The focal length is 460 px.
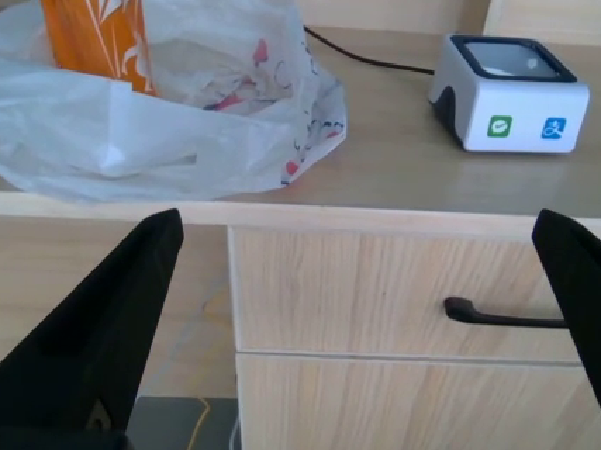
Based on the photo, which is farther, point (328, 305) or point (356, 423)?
point (356, 423)

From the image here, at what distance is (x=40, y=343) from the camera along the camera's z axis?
8.2cm

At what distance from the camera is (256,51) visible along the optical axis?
480 mm

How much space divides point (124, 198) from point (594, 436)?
506 millimetres

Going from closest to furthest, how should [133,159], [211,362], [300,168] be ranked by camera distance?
[133,159], [300,168], [211,362]

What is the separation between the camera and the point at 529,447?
18.34 inches

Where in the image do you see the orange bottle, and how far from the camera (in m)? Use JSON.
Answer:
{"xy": [89, 23], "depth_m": 0.291}

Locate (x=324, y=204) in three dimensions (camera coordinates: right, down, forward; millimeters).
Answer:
(15, -12, 290)

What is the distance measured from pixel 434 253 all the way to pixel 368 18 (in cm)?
53.9

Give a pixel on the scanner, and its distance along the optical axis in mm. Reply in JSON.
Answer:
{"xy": [511, 93], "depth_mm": 342}

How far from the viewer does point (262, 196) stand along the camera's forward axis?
0.967 ft

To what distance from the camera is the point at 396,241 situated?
0.995 ft

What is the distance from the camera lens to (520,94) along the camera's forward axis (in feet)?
1.122

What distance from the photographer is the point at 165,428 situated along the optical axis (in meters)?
1.135

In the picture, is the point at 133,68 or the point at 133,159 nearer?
the point at 133,159

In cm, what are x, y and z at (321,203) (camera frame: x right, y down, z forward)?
(1.3, -1.3, 29.2)

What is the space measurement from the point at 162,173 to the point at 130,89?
0.153 feet

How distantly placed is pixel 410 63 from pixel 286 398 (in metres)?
0.419

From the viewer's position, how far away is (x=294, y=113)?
26.8 cm
